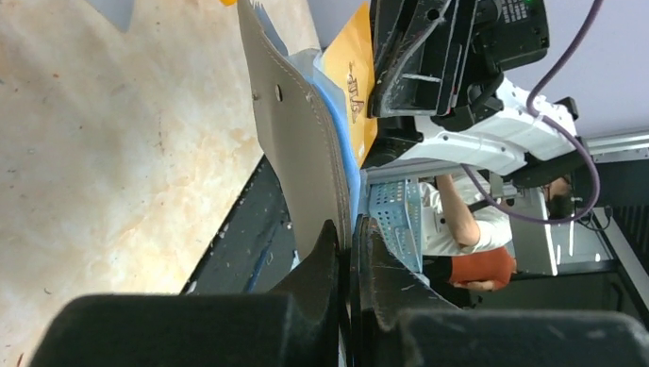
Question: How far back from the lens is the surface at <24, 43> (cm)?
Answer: 21.2 cm

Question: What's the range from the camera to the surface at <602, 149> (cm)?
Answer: 78.7 cm

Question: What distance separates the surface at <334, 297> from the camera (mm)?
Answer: 83 mm

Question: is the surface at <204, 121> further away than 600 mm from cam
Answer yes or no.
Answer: no

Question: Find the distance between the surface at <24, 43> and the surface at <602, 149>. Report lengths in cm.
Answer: 92.0 cm

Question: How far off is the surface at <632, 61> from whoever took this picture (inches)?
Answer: 26.9 in

